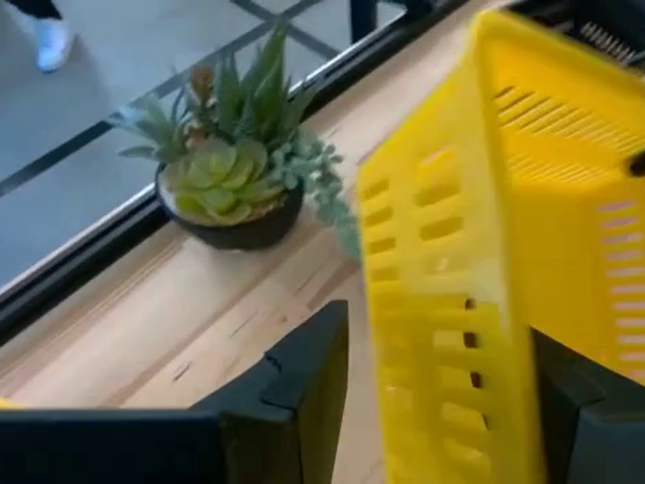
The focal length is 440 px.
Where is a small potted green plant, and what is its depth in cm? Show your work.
Location: (242, 163)
Edge pixels: (170, 215), (320, 139)
Size in the image = √((320 − 170)² + (215 − 139)²) = 168 px
Physical size ≈ 10.8 cm
Depth = focal length × physical size ÷ size in the image = 440 × 10.8 ÷ 168 = 28.3 cm
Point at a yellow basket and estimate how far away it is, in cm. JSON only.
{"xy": [601, 277], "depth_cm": 18.6}
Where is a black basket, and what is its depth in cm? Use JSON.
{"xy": [630, 28], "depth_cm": 44.4}
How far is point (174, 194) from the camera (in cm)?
27.3
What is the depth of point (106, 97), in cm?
173.9
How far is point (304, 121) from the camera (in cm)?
38.9
